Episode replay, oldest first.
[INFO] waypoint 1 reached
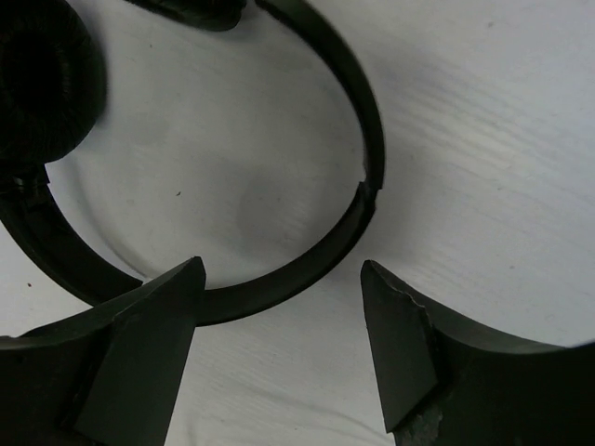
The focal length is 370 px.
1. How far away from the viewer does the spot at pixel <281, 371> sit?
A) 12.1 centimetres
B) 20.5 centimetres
B) 20.5 centimetres
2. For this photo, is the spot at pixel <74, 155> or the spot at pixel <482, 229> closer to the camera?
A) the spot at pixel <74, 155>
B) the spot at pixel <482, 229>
B) the spot at pixel <482, 229>
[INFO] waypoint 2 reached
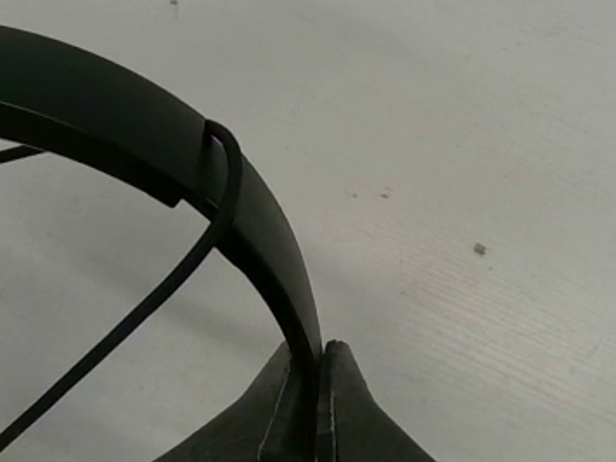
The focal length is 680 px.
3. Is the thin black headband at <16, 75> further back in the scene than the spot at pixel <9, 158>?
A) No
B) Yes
A) No
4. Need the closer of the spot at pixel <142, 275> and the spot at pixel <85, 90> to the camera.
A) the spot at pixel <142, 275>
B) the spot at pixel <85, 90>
B) the spot at pixel <85, 90>
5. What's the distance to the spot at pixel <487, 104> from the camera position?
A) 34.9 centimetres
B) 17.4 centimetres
A) 34.9 centimetres
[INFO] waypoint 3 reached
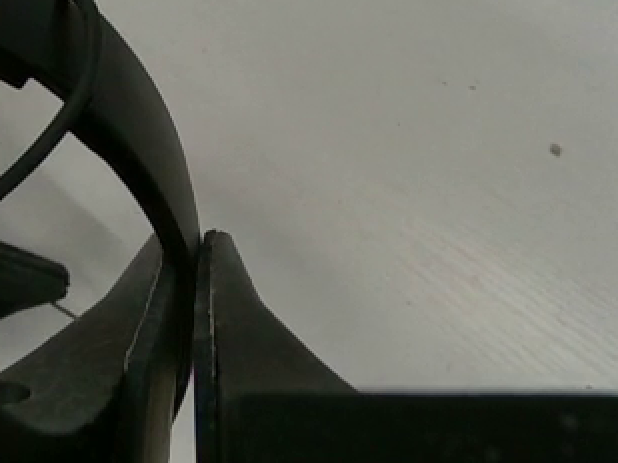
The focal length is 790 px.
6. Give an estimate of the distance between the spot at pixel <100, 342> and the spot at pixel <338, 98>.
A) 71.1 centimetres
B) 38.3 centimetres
B) 38.3 centimetres
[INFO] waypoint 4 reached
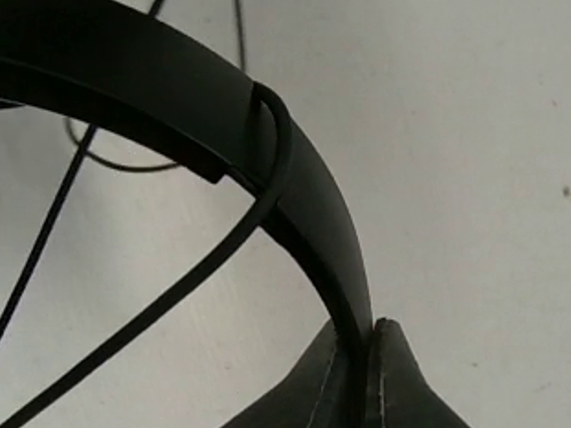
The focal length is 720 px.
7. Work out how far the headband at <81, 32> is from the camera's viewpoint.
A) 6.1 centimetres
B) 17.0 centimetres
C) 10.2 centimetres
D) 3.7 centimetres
C) 10.2 centimetres
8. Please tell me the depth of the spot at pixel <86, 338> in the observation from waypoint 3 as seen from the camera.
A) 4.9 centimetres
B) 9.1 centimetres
B) 9.1 centimetres
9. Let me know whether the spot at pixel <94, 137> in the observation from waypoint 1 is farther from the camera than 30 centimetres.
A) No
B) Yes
A) No
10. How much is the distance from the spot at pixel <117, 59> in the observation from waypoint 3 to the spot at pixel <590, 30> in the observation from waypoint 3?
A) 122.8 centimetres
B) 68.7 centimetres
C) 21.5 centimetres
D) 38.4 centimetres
D) 38.4 centimetres
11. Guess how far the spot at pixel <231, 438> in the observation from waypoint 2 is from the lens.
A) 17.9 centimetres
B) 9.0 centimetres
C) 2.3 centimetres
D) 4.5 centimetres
B) 9.0 centimetres
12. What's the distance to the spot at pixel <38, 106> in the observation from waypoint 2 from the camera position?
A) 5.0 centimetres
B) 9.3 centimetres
B) 9.3 centimetres
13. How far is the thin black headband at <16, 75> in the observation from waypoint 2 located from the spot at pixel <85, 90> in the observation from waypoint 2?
0.9 centimetres.
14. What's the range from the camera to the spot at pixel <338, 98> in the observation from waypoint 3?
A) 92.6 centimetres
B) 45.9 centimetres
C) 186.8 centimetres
B) 45.9 centimetres
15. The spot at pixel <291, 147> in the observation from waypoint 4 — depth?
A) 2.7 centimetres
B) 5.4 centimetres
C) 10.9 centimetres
C) 10.9 centimetres
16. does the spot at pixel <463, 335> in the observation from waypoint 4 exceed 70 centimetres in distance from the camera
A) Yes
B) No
B) No
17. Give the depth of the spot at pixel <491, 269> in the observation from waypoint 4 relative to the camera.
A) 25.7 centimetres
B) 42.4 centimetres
B) 42.4 centimetres
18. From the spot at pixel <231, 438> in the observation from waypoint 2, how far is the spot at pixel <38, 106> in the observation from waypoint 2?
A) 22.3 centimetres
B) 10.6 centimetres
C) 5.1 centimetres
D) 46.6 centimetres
C) 5.1 centimetres
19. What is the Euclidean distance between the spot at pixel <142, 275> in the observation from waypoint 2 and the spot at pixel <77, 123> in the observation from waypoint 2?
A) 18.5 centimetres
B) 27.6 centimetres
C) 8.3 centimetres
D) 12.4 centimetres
B) 27.6 centimetres
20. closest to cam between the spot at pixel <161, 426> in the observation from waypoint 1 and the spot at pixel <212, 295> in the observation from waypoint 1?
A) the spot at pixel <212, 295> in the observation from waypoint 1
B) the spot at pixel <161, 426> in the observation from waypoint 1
B) the spot at pixel <161, 426> in the observation from waypoint 1
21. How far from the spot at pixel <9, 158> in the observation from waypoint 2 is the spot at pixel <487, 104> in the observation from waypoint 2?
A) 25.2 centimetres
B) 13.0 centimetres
A) 25.2 centimetres
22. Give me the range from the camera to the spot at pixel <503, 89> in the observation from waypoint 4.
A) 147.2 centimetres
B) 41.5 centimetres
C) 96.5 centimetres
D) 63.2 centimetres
B) 41.5 centimetres
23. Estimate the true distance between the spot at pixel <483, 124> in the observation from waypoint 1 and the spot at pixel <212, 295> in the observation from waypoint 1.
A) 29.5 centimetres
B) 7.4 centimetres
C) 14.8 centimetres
C) 14.8 centimetres
